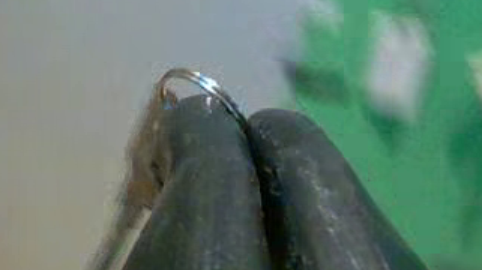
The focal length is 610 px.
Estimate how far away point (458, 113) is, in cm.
56.9
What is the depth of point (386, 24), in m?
0.56
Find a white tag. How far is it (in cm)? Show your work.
Location: (401, 54)
Endpoints: (393, 119), (404, 16)
Apparent span = sqrt((404 - 393)**2 + (119 - 16)**2) = 104 px
Real span ~ 10.2 cm
Depth = focal length * real span / apparent span = 610 * 10.2 / 104 = 59.8 cm
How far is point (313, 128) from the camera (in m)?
0.08
